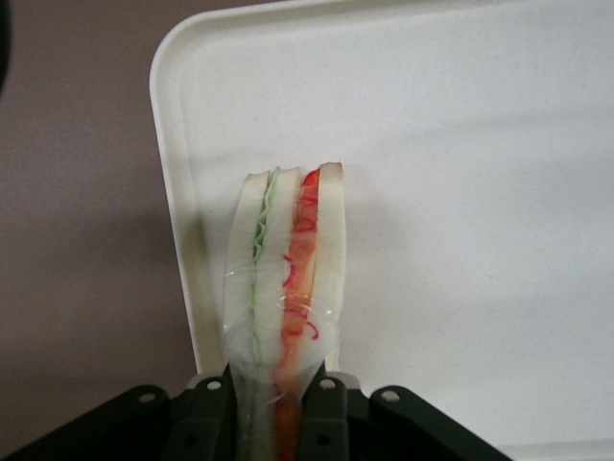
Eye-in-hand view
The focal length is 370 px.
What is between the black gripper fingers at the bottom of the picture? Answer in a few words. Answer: A sandwich in clear wrap
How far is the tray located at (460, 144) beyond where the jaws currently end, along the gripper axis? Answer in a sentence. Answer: The remaining forward travel before the fingers are even with the tray located at (460, 144) is 0.043 m.
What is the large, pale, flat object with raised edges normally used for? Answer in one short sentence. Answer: It is used for holding or carrying items.
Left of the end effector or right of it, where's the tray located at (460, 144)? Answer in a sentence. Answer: To line up with the tray located at (460, 144), the gripper must shift right.
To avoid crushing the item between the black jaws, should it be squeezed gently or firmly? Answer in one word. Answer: Gently
